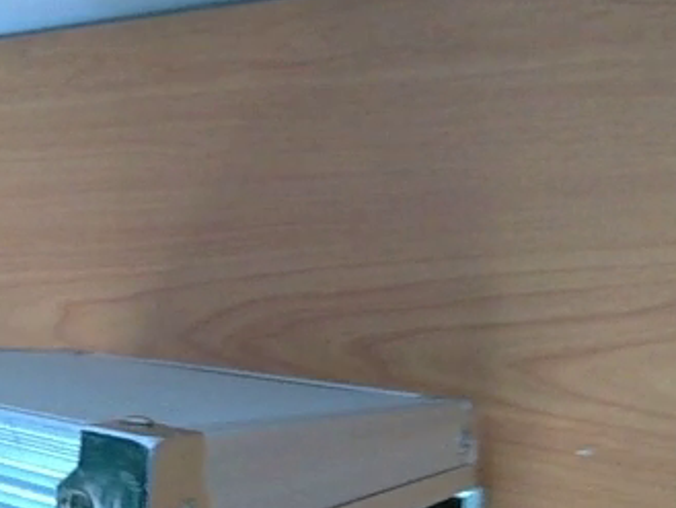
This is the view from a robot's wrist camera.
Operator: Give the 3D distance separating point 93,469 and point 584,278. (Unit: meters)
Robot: 0.27
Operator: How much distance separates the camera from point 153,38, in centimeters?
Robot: 49
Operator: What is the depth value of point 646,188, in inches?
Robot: 14
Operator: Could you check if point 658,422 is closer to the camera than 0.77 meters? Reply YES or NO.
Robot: YES.
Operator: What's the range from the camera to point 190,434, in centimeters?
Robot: 14
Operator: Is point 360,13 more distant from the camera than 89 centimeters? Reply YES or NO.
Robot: NO.
